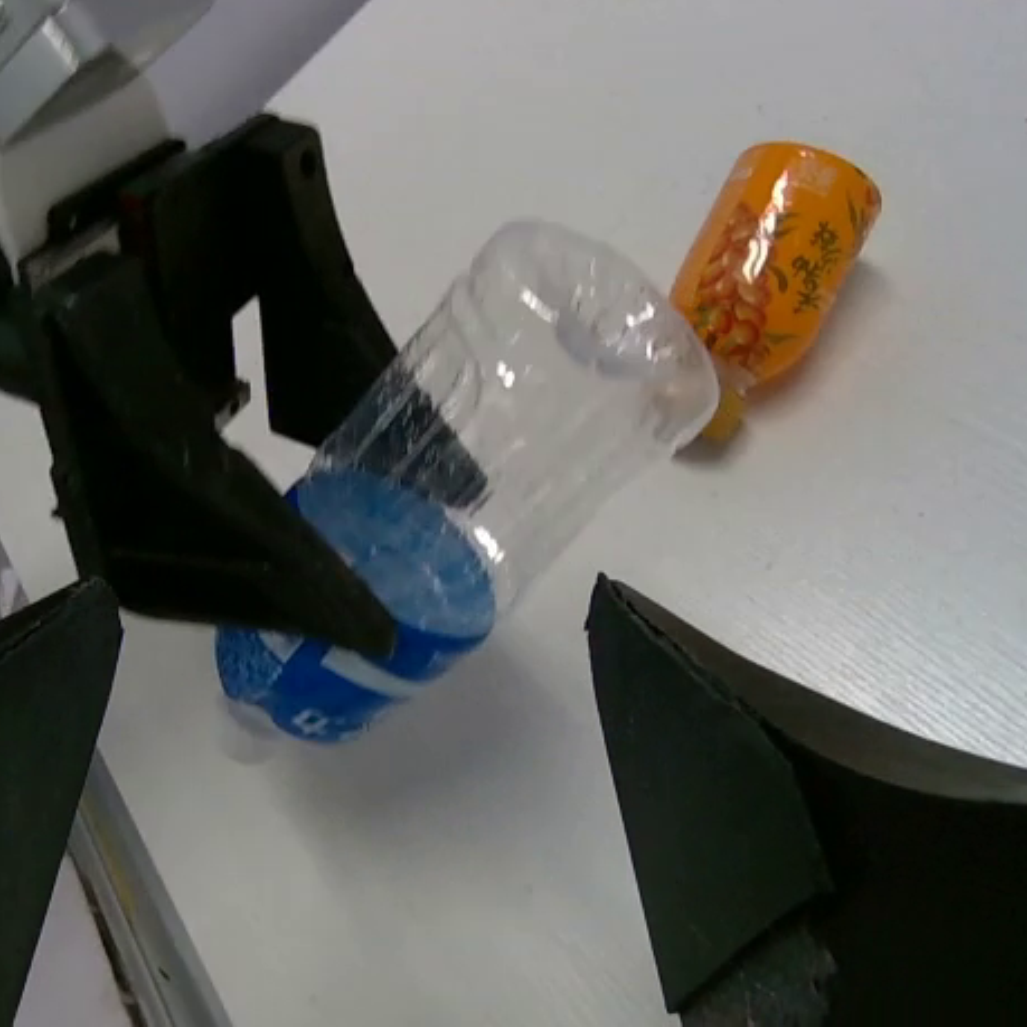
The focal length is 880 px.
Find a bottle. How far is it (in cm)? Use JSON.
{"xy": [556, 377], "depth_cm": 19.1}
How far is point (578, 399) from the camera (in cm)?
19.1
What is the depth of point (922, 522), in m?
0.333
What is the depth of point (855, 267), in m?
0.396
